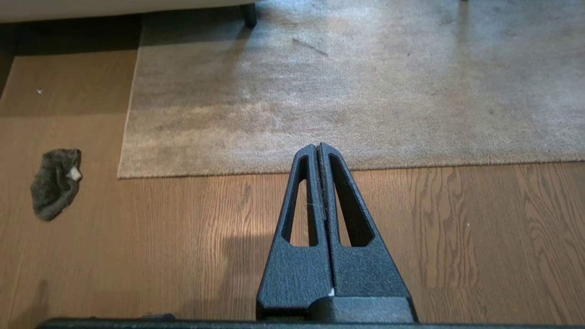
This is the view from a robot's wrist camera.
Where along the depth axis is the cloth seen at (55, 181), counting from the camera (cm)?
74.0
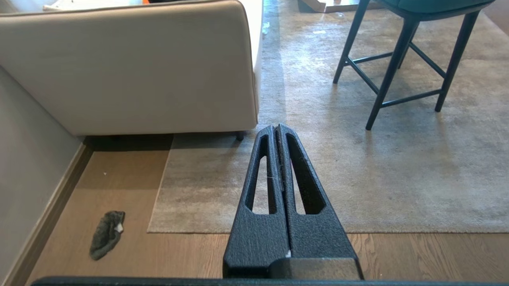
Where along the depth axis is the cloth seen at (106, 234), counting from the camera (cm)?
99.0
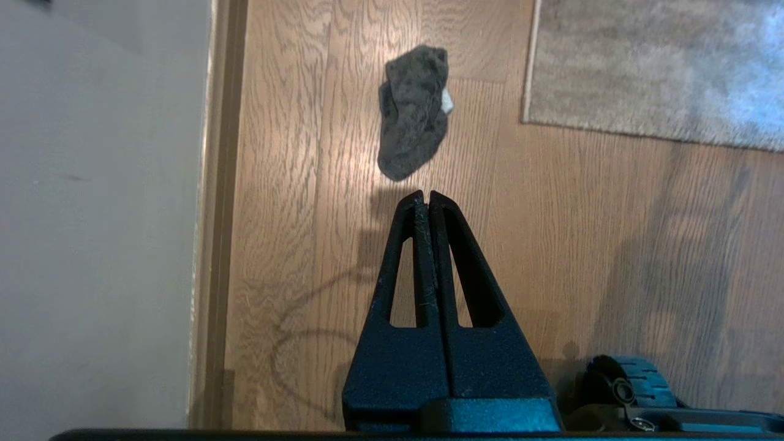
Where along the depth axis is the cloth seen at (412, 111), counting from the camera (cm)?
50.6
